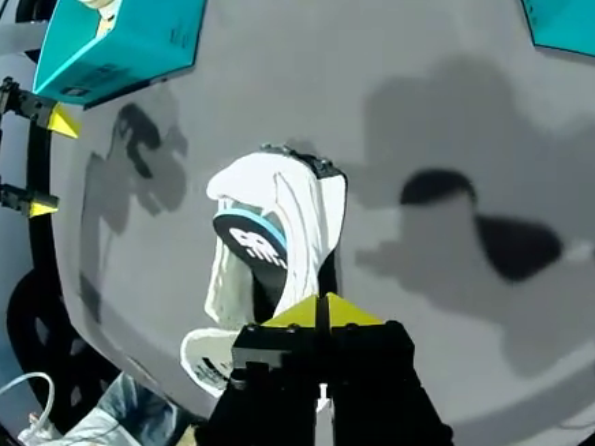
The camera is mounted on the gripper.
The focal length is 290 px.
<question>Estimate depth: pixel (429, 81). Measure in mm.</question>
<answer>Looks like 226mm.</answer>
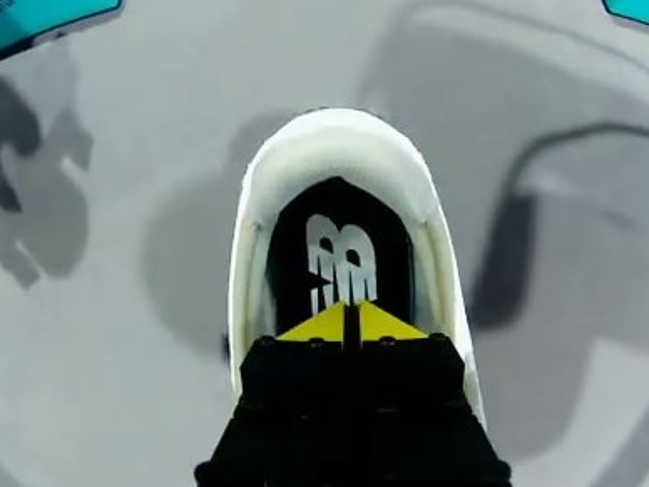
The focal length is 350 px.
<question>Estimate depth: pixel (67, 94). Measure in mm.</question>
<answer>Looks like 195mm.</answer>
